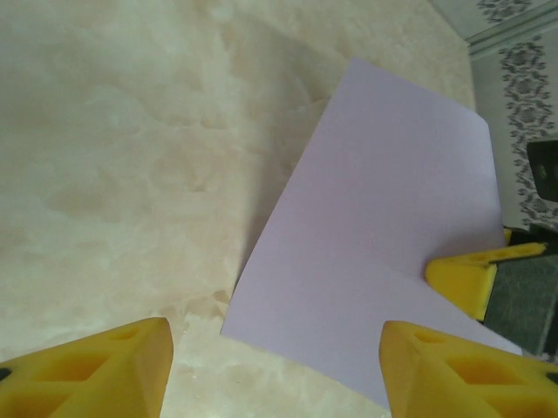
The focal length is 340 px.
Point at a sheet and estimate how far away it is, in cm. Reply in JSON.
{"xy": [375, 218], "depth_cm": 21.5}
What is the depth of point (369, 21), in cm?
40.3
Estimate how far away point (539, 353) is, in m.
0.179
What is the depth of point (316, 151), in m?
0.213
